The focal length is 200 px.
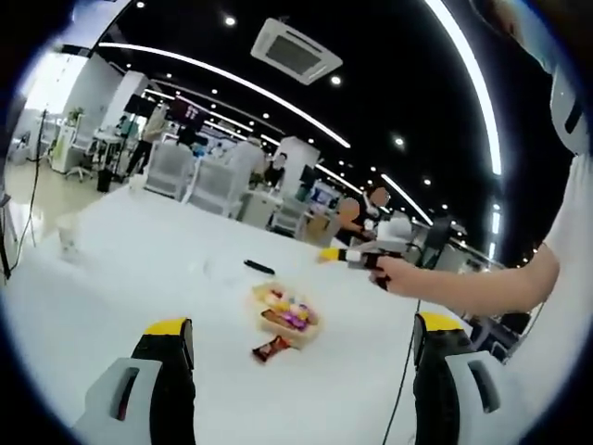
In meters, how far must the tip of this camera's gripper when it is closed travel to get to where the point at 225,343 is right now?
0.282

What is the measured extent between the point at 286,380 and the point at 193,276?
33.7cm

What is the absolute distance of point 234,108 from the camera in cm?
443.9

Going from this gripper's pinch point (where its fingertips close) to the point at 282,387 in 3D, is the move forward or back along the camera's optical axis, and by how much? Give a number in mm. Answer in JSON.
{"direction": "forward", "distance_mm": 135}

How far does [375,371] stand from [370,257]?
0.311 metres

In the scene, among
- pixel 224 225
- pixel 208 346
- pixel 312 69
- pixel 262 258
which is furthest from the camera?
pixel 312 69

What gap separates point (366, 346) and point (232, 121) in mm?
6367

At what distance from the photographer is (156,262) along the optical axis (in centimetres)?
40.0

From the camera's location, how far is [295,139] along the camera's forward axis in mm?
5414

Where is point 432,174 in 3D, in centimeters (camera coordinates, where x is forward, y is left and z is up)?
(373.7, -310.6, 123.1)

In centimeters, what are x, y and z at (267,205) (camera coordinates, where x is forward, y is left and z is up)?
(294.0, 49.3, 33.1)

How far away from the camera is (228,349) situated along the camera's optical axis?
0.295 metres

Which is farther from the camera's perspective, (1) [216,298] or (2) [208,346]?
(1) [216,298]

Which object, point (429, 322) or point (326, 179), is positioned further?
point (326, 179)

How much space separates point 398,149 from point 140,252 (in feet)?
14.904

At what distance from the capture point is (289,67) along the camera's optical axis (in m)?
1.840

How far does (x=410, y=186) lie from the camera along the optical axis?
4638mm

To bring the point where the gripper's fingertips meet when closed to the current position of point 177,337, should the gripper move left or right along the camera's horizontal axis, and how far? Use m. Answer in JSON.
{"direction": "left", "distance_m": 0.059}

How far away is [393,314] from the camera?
769mm

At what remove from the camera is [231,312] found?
0.397m

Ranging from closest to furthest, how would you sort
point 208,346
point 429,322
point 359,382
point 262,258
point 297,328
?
point 429,322, point 208,346, point 359,382, point 297,328, point 262,258

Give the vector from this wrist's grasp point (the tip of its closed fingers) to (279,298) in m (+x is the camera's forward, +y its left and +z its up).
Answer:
(0.398, 0.055, -0.147)

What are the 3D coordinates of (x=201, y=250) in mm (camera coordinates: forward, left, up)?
(589, 324, -77)

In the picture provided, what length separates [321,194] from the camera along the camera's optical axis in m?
5.298

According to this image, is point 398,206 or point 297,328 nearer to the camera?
point 297,328

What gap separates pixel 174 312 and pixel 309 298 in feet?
1.416

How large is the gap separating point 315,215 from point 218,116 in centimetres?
435.1
